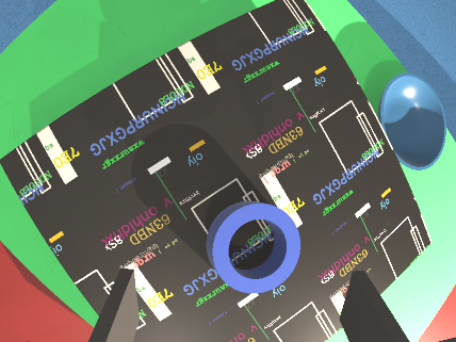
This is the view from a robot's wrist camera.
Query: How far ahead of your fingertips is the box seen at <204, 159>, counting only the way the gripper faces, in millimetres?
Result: ~97 millimetres
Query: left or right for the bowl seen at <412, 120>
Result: right
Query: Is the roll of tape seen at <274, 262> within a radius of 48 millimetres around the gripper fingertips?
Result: no
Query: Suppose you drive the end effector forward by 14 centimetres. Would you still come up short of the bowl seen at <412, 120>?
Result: yes
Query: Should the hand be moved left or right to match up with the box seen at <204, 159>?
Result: left
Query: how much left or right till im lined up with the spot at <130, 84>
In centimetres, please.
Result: left: 5.6 centimetres
